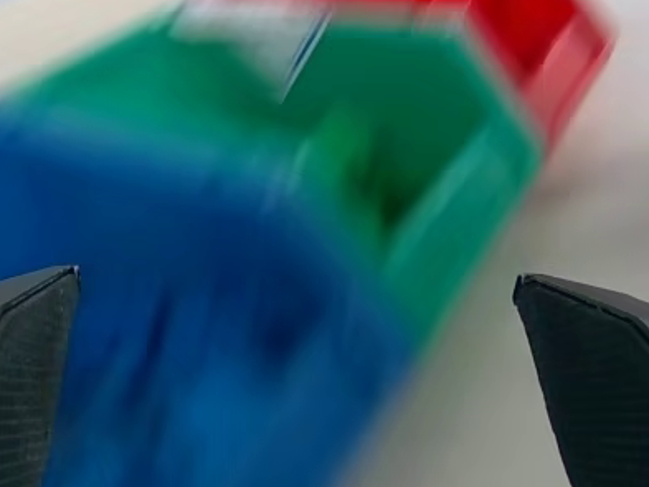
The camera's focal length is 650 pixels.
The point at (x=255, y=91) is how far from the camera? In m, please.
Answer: 0.305 m
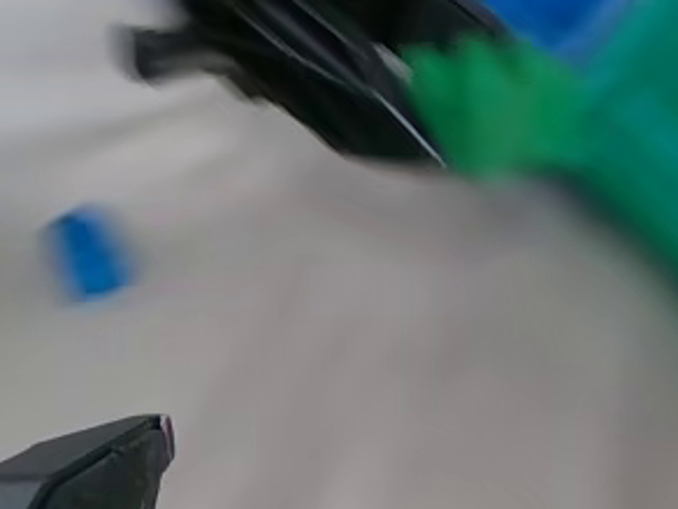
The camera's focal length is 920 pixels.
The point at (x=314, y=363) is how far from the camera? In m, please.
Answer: 0.246 m
